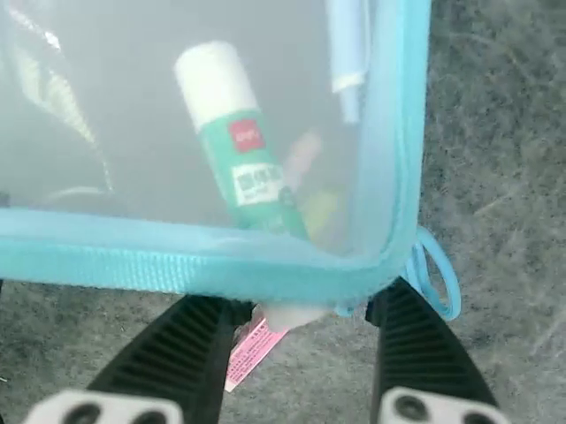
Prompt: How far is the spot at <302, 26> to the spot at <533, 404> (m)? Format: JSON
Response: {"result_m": 0.262}

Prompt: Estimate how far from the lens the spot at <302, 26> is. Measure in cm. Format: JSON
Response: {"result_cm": 16.8}

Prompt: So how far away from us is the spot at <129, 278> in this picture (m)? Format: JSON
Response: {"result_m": 0.102}

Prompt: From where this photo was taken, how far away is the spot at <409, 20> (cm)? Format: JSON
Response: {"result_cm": 11.7}

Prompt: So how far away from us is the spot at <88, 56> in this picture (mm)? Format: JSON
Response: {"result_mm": 174}

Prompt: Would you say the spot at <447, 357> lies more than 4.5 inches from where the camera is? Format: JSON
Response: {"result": false}

